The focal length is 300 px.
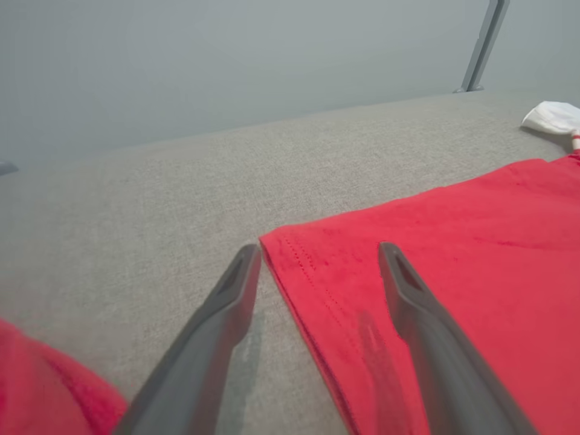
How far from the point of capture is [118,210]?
194mm

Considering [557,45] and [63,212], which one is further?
[557,45]

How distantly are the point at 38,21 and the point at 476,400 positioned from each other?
56.9cm

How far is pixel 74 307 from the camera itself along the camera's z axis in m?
0.144

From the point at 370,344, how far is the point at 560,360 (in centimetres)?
7.9

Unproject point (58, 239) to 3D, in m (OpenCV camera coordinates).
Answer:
(-0.129, 0.013, 0.178)

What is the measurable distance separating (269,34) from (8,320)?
508 millimetres

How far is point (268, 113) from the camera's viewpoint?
585 mm

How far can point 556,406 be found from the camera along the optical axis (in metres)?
0.094

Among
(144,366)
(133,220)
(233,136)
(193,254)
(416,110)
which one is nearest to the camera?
(144,366)

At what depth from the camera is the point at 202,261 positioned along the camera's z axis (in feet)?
0.519

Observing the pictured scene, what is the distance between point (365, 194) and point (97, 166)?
0.197m

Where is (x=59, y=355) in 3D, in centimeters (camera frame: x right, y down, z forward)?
(-9.1, 5.5, 12.2)

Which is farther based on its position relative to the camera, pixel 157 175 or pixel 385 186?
pixel 157 175

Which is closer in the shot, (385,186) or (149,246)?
(149,246)

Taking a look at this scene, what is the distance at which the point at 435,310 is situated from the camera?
7.1 centimetres

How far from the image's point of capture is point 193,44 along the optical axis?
1.552ft

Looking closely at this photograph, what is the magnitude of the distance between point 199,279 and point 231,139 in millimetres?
142

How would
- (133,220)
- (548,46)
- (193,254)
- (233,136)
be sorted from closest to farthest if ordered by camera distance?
(193,254) → (133,220) → (233,136) → (548,46)

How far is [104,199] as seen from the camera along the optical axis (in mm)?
203

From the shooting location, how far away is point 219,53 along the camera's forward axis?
49.2cm

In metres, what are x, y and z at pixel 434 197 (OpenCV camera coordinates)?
(0.090, -0.012, 0.177)

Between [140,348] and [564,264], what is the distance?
0.683 ft
